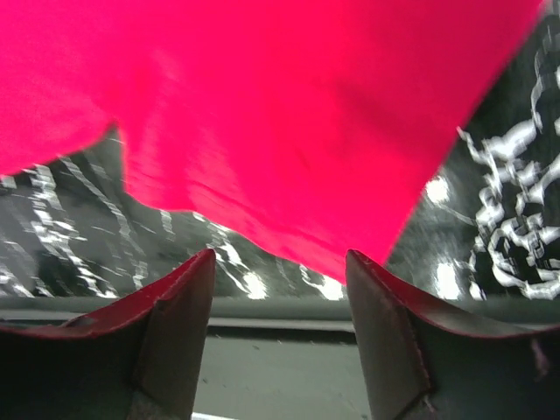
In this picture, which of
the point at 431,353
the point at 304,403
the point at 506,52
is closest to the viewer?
the point at 431,353

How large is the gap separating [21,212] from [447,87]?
0.327m

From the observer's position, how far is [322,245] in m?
0.199

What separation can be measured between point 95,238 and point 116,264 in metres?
0.027

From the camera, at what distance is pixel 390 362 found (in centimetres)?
8.9

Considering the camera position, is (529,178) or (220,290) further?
(220,290)

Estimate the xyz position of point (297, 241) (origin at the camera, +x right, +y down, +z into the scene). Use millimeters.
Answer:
(8, 17, 204)

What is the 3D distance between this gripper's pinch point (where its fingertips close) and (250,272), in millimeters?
91

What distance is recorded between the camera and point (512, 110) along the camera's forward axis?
0.138 metres

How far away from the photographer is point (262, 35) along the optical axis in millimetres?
150

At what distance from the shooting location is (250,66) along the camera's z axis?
0.159 meters

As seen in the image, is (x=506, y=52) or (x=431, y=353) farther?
(x=506, y=52)

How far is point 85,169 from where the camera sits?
0.770ft

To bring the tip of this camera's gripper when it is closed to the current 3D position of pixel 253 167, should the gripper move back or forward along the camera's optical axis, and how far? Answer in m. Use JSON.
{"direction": "forward", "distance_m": 0.038}

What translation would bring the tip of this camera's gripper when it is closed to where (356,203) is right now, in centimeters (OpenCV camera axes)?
(4.0, -2.5, 3.0)

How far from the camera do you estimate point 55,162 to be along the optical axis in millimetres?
241

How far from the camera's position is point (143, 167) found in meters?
0.203

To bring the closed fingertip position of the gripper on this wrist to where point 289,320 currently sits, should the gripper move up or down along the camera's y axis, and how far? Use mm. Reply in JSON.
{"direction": "down", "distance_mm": 60}

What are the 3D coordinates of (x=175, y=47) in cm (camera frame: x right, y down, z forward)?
(-5.3, -8.1, 16.6)

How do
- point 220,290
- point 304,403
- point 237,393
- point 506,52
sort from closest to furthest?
point 506,52 < point 220,290 < point 304,403 < point 237,393

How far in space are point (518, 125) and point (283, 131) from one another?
0.334ft

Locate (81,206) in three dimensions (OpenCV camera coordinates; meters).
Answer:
(-0.152, -0.006, 0.256)

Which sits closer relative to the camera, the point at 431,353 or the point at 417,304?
the point at 431,353

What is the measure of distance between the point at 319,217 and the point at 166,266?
0.135m

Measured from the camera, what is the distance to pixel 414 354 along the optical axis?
73mm

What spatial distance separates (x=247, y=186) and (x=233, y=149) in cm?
2.3

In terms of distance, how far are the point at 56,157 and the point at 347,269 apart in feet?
0.699
